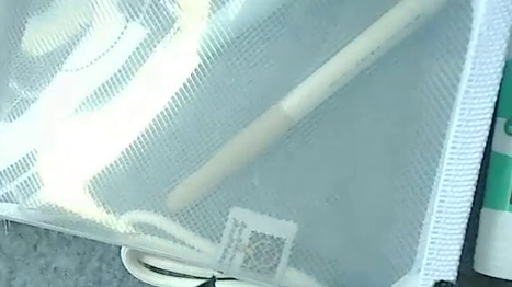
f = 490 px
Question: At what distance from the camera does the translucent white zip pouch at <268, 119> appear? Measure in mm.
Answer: 187

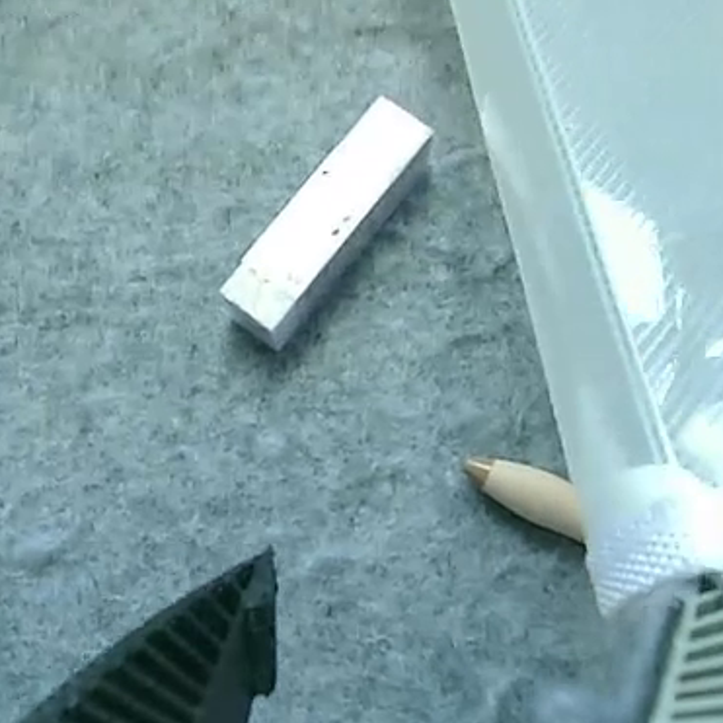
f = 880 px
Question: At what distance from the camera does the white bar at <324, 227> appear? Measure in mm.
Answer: 194

